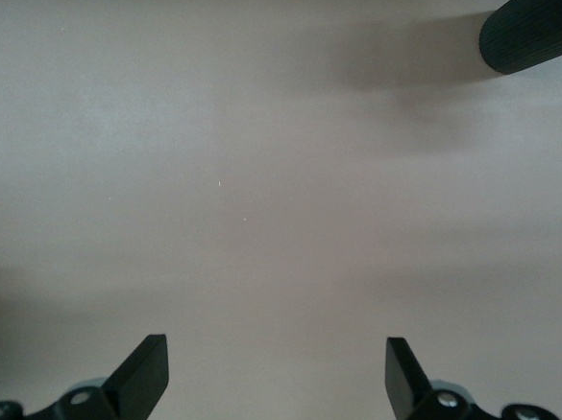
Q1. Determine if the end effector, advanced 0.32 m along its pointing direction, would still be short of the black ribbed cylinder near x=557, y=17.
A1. No.

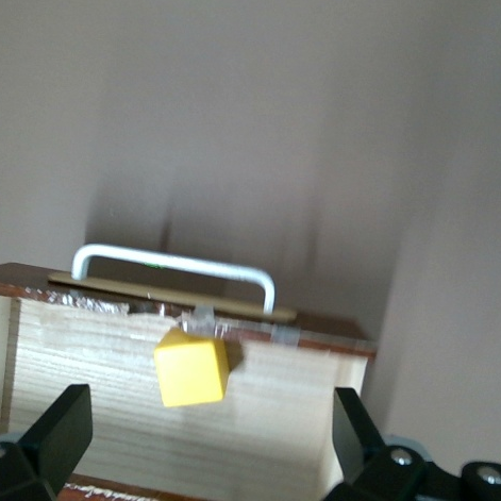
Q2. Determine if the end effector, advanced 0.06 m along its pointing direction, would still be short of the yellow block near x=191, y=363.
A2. Yes.

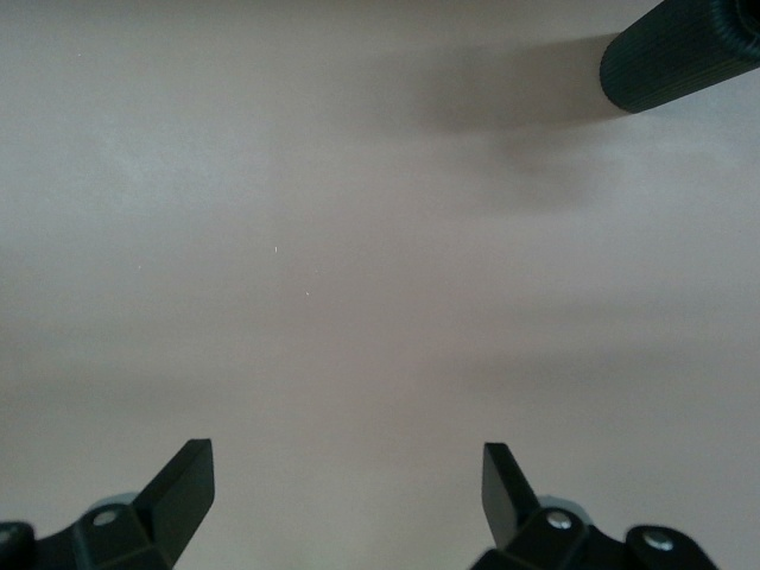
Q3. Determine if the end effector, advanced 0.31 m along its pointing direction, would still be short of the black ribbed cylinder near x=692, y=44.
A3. No.

